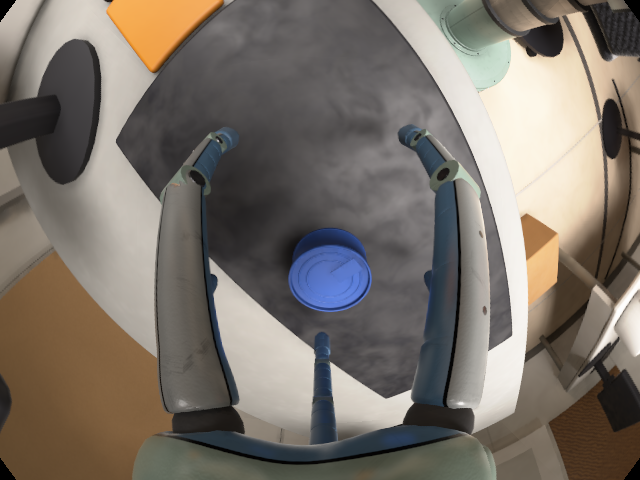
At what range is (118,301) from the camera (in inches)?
11.94

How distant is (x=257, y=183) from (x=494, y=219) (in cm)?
24.3

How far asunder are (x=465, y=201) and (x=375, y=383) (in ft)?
1.288

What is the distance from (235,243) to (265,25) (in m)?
0.204

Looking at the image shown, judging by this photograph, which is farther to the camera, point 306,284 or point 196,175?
point 306,284

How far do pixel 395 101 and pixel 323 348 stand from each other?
21.9 centimetres

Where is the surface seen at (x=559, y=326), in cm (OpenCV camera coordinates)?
(277.4, 100.2, 153.3)

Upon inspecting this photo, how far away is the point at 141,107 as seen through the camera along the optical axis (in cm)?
15.5

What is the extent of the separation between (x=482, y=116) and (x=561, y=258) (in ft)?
5.156

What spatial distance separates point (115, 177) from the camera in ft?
0.661

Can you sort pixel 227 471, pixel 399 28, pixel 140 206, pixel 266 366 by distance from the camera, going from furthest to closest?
pixel 266 366 → pixel 140 206 → pixel 399 28 → pixel 227 471

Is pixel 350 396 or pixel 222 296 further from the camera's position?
pixel 350 396

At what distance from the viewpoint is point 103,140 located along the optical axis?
17.9 centimetres

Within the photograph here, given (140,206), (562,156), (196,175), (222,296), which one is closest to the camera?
(196,175)

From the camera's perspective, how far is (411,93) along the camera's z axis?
15.3 cm

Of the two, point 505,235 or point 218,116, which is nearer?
point 218,116

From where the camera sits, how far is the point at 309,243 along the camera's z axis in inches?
7.70

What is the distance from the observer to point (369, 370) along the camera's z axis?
0.322 m

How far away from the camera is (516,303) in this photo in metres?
0.280

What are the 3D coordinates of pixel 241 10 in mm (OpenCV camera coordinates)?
(-66, -192, 119)

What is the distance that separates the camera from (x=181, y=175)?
0.205 feet

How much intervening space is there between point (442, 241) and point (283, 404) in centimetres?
53.8

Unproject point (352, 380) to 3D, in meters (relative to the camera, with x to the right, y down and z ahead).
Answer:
(0.058, 0.252, 0.364)
